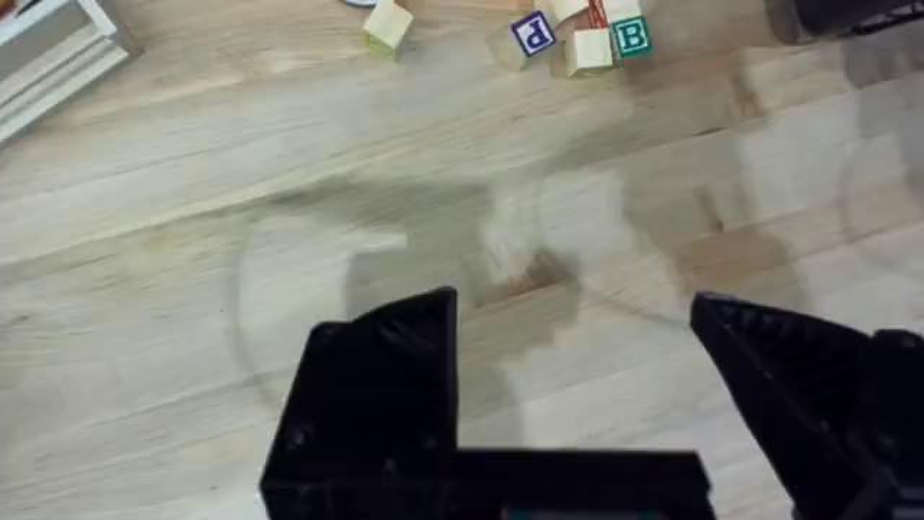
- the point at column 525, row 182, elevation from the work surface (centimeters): 0.0
